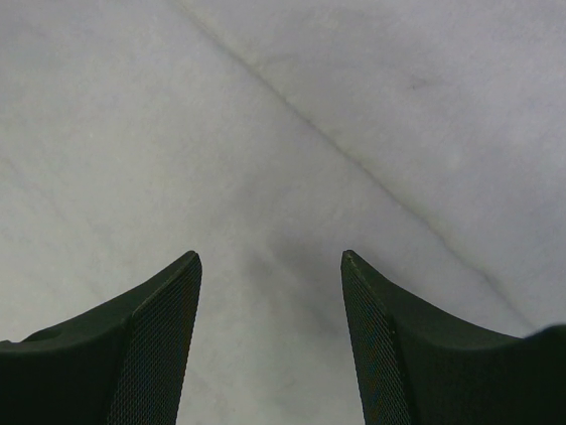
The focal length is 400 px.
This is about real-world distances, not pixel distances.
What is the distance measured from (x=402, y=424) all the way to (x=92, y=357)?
0.057 metres

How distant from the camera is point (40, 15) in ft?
0.682

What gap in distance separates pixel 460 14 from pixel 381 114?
0.149 feet

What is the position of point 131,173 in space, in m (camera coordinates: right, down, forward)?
(-0.078, -0.020, 0.204)

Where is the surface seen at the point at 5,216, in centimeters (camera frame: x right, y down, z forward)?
(-16.8, 0.2, 23.7)

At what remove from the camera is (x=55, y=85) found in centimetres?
21.1

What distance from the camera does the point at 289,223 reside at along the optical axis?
18.0 cm

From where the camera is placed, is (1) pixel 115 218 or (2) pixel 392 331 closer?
(2) pixel 392 331

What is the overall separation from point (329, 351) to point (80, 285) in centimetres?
14.6

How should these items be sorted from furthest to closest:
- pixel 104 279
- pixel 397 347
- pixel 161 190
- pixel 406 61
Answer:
pixel 104 279 > pixel 161 190 > pixel 406 61 > pixel 397 347

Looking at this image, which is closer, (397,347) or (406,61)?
(397,347)

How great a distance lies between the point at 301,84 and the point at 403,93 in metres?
0.042

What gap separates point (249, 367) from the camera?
0.651 ft

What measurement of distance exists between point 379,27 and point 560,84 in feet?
0.226

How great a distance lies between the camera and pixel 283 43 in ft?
0.550

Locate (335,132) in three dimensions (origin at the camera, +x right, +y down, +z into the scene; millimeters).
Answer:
(22, -34, 167)

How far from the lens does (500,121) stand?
0.481 ft

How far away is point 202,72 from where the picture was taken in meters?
0.183

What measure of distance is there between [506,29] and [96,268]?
224 millimetres

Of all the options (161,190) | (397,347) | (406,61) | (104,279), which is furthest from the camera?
(104,279)

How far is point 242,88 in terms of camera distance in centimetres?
17.8

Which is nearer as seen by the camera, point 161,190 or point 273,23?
point 273,23

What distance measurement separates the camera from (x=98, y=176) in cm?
21.0
